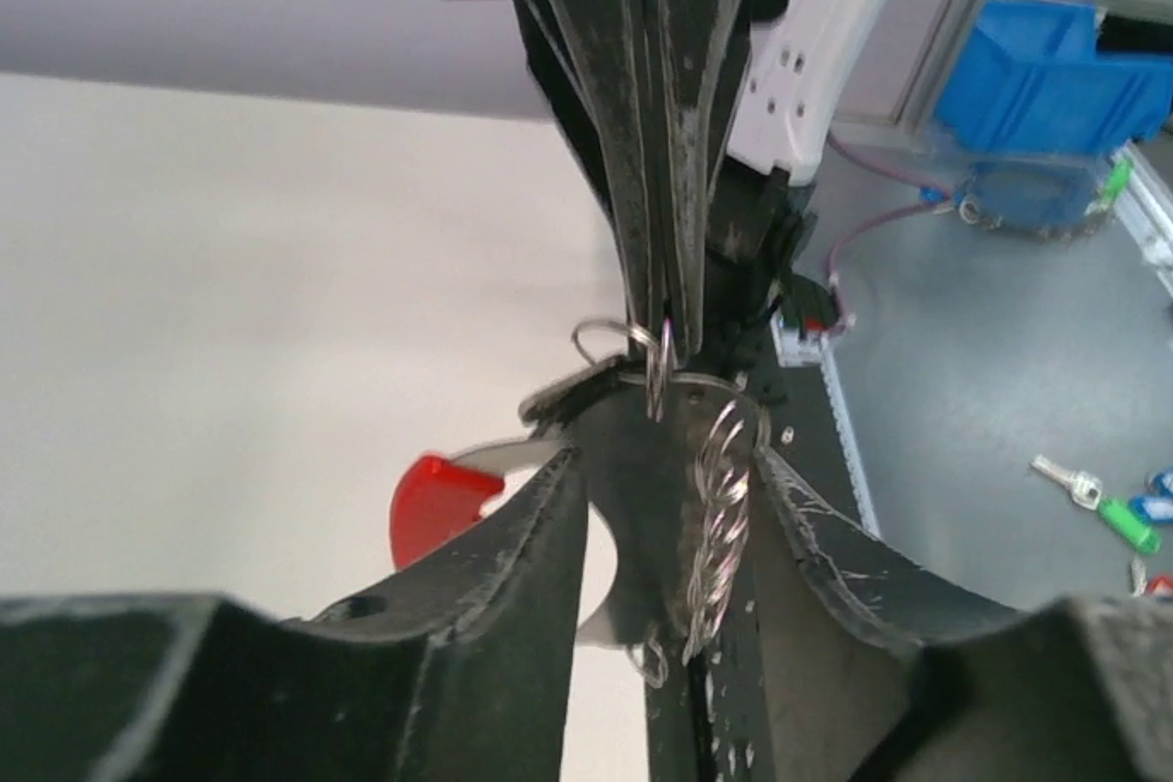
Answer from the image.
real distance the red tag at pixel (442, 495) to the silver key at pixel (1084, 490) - 526 mm
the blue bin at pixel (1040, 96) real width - 236 mm
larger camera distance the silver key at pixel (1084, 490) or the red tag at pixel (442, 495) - the silver key
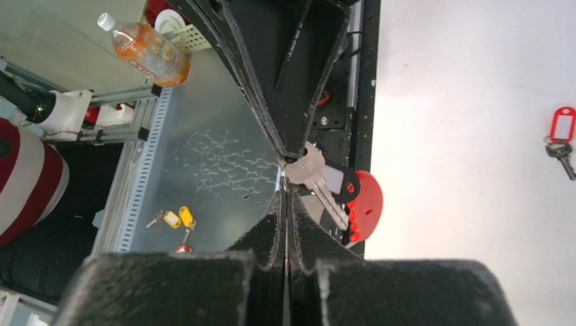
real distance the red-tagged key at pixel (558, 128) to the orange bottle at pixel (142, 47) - 722 mm
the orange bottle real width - 89 mm
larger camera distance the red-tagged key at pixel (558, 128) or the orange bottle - the orange bottle
